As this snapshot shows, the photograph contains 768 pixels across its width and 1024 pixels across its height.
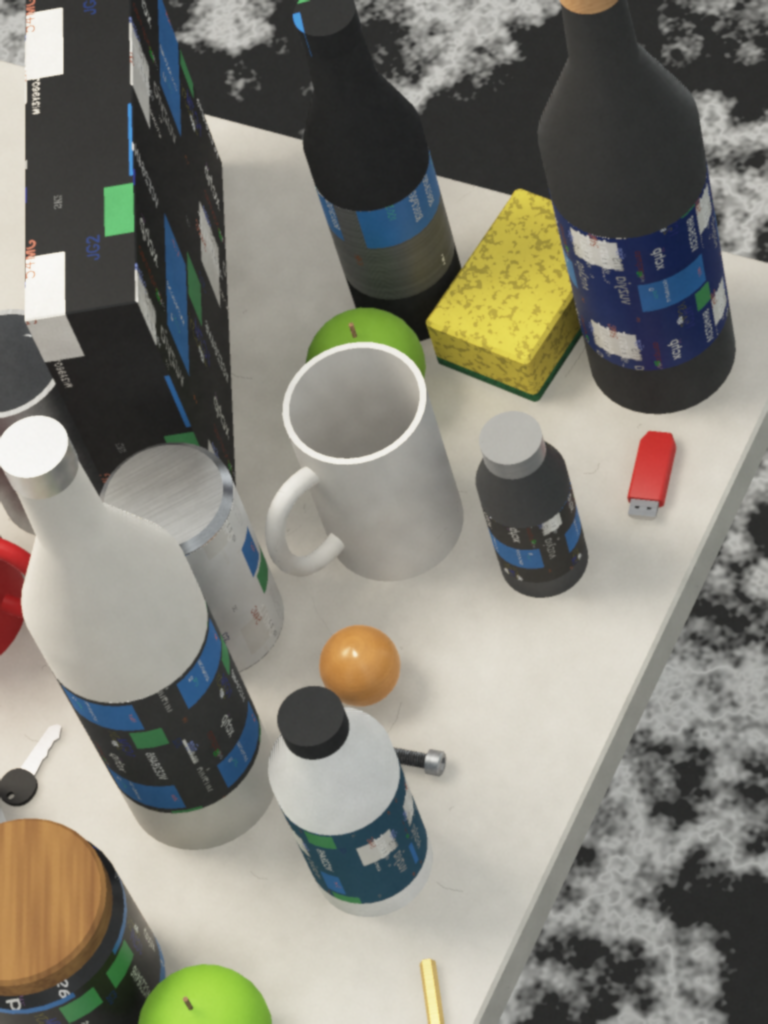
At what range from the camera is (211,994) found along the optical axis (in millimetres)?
1416

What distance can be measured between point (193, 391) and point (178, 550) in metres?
0.180

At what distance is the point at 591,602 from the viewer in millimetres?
1552

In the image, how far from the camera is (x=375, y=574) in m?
1.576

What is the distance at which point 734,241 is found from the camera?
8.060 feet

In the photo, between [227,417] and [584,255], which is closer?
[584,255]

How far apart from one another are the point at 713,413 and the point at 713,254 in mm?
102

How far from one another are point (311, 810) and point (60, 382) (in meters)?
0.246

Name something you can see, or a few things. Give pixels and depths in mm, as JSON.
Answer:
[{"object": "ball", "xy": [360, 665], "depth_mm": 1514}, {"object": "bottle", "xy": [529, 507], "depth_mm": 1491}]

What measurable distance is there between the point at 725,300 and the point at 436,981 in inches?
14.67

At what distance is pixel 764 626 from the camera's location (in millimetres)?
2270

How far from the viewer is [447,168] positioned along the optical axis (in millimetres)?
2548

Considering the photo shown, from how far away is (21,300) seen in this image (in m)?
1.720

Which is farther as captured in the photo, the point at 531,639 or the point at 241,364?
the point at 241,364

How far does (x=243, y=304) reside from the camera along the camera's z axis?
169.0 centimetres

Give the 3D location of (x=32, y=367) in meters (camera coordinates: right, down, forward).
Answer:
(-0.180, -0.074, 1.611)

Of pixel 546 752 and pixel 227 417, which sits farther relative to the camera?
pixel 227 417

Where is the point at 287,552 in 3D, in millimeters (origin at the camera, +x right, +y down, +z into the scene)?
(-47, 20, 1530)
